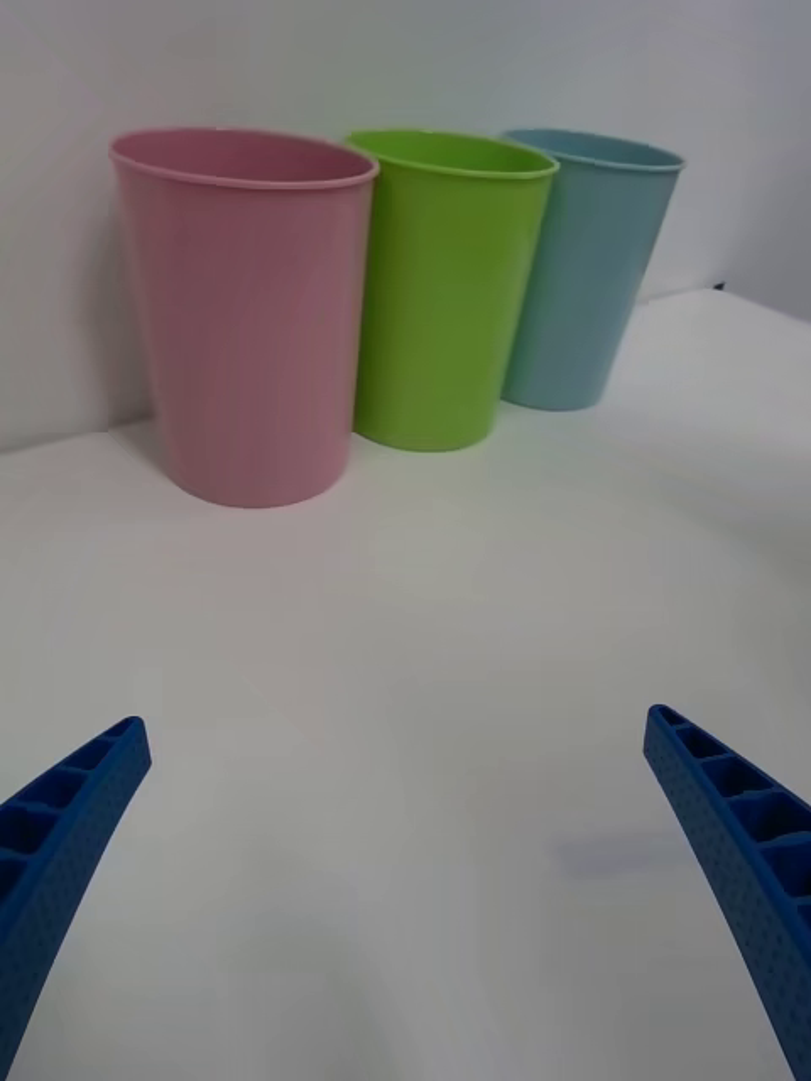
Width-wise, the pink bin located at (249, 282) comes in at 14.3 cm.
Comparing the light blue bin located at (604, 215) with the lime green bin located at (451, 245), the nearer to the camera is the lime green bin.
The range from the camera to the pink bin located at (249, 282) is 38.9 cm.
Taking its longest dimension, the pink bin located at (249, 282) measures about 26.6 cm.
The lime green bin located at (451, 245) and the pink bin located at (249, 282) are 15.9 cm apart.
